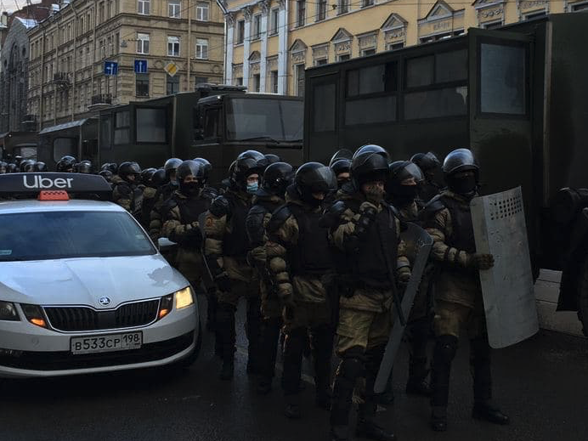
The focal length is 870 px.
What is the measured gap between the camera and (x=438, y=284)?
5.77 metres

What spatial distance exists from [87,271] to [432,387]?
9.23ft

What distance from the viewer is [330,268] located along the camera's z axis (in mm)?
5851

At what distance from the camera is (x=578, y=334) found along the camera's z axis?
883cm

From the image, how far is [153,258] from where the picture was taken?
7493 millimetres

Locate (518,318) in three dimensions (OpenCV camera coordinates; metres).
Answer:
(1.53, 0.67, 5.87)

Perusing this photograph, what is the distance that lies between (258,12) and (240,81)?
3.98m

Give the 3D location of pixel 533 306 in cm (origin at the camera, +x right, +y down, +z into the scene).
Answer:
(169, 61, 607)

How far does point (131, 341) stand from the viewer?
21.0ft

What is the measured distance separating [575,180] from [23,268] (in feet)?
16.5

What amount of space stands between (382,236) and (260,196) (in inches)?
62.1

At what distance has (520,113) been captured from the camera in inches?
334

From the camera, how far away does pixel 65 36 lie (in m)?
72.4

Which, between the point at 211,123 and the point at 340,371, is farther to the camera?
the point at 211,123

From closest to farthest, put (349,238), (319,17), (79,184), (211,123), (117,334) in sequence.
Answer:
(349,238)
(117,334)
(79,184)
(211,123)
(319,17)

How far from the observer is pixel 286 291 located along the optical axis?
5.77 m

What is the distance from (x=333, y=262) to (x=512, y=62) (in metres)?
3.89

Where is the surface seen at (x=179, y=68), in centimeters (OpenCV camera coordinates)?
(-771, -1032, 5918)

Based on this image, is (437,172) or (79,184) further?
(79,184)

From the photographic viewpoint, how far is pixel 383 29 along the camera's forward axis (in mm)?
33616

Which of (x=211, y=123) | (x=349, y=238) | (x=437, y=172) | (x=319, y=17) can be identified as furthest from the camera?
(x=319, y=17)

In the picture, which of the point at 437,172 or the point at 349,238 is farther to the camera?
the point at 437,172

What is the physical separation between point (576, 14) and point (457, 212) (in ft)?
11.5
